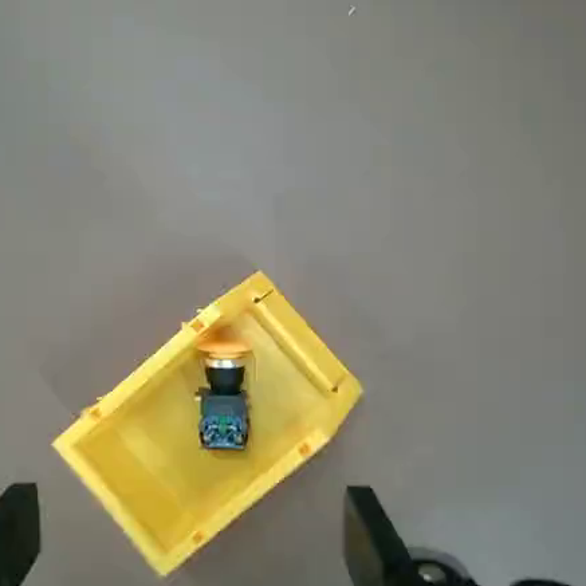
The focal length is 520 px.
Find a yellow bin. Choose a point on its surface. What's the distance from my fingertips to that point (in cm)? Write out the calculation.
Where the fingertips would meet: at (194, 492), depth: about 15.6 cm
Yellow bin: at (170, 491), depth: about 40.7 cm
Ahead = object depth - fingertip depth = 40.7 - 15.6 = 25.1 cm
Right of the fingertips: about -3.2 cm
Down from the fingertips: about 8.1 cm
Straight-line distance = sqrt(ahead^2 + right^2 + down^2) = sqrt(25.1^2 + (-3.2)^2 + 8.1^2) = 26.6 cm
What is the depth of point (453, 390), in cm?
39.3
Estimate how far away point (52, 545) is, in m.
0.424
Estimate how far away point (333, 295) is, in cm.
40.1
